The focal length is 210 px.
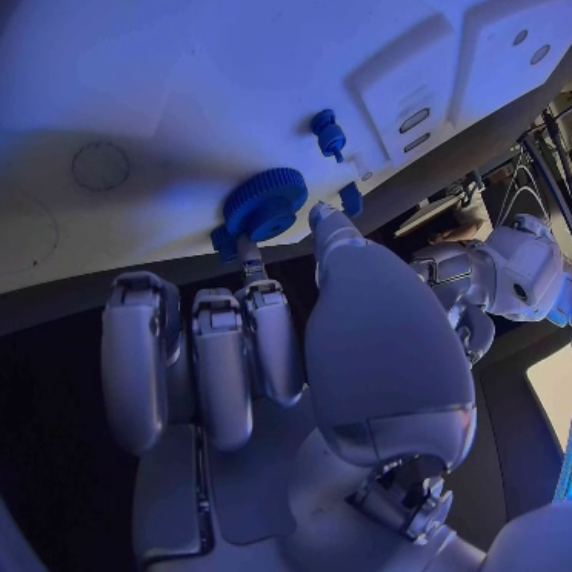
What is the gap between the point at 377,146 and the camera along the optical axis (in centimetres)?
13.2

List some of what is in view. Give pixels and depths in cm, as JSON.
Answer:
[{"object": "gear", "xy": [265, 202], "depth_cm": 12.3}]

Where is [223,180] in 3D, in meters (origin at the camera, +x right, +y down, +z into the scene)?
(-0.035, -0.045, 0.104)

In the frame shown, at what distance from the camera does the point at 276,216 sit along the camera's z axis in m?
0.126

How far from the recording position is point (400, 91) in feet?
0.238

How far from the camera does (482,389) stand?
4.946 ft

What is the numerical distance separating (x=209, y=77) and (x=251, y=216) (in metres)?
0.080

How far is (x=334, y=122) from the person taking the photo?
0.289 feet

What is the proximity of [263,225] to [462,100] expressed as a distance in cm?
15.7

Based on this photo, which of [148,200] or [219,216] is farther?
[219,216]

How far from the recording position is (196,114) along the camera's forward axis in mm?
61

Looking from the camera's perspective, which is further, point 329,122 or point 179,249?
point 179,249

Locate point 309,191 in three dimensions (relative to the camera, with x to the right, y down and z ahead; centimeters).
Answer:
(1.9, -6.3, 16.3)

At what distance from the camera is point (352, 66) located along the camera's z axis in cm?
6.3

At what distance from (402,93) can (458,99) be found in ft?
0.219

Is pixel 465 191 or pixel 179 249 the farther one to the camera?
pixel 465 191

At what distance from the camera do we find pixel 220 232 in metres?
0.149

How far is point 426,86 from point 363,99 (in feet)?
0.133
